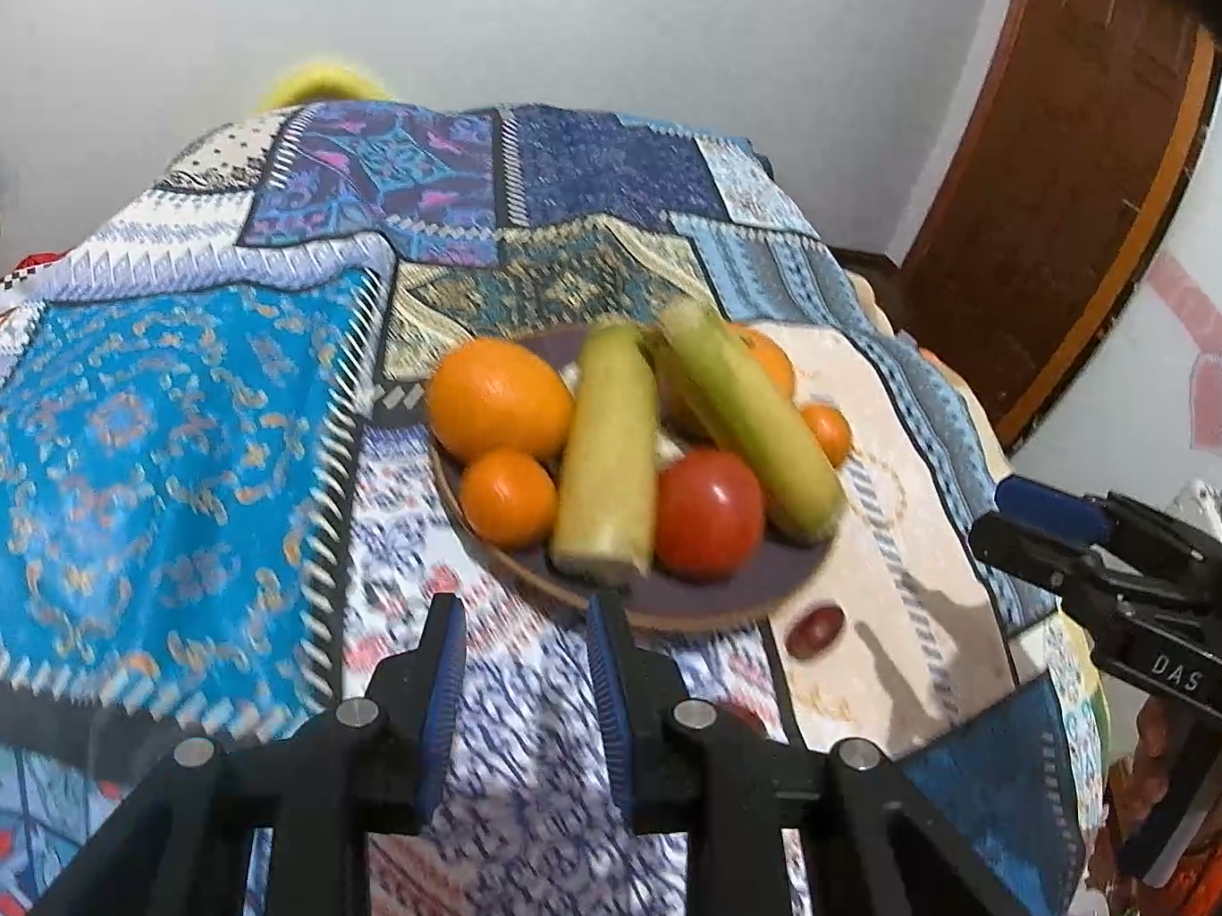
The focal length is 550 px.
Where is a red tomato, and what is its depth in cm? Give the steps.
Location: (710, 496)
Edges: (709, 449), (709, 579)
Size in pixels = 579 - 449 = 130 px
Actual size: about 4.8 cm
Distance from the camera = focal length * actual size / size in pixels = 550 * 4.8 / 130 = 20.3 cm
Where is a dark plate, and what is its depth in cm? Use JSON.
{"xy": [661, 601], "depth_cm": 19.3}
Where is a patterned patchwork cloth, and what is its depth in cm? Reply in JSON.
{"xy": [169, 512], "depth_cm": 18.3}
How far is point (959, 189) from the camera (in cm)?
136.2
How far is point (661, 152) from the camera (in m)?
0.470
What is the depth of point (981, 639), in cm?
21.5
